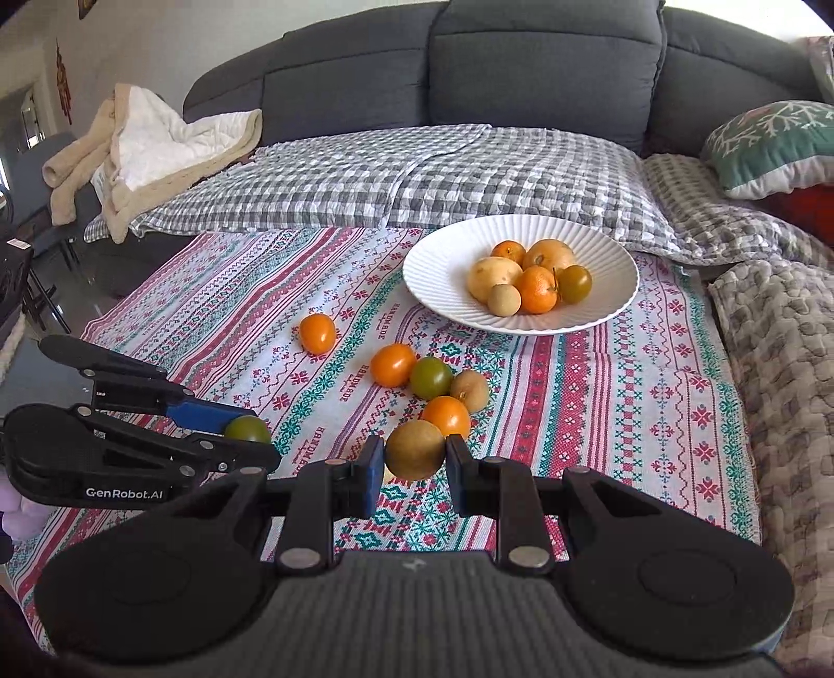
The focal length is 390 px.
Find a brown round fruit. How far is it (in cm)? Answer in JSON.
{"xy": [415, 446], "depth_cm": 13.4}
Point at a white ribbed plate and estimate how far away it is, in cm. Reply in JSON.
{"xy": [436, 267], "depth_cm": 36.2}
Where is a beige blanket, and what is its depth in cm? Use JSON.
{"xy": [151, 156], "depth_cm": 94.1}
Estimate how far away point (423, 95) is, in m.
0.872
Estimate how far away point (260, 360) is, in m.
0.322
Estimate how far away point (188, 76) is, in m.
1.222
